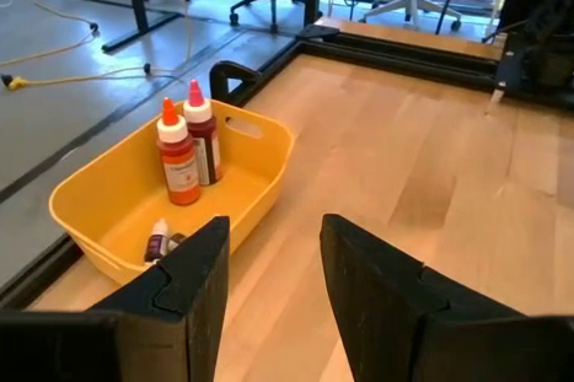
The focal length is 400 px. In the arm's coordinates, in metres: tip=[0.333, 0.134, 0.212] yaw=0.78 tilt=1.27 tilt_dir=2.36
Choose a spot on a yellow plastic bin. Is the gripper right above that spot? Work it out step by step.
Yellow plastic bin: pixel (112, 213)
Spot straight below the gripper: below the image
Gap right in the image ~ -0.146 m
Gap up in the image ~ 0.206 m
Image right, in the arm's axes = (cos(yaw), sin(yaw)) = (cos(0.78), sin(0.78)) = (0.711, 0.703)
Image up, in the arm's axes = (-sin(yaw), cos(yaw)) = (-0.703, 0.711)
Move = gap right * image right + gap up * image up = -0.146 * (0.711, 0.703) + 0.206 * (-0.703, 0.711) = (-0.249, 0.044) m
New position = tip + move = (0.333, 0.134) + (-0.249, 0.044) = (0.084, 0.178) m
Length of the move = sqrt((-0.249)**2 + 0.044**2) = 0.253 m
Lined up (within 0.02 m)? 0.253 >= 0.02, so no
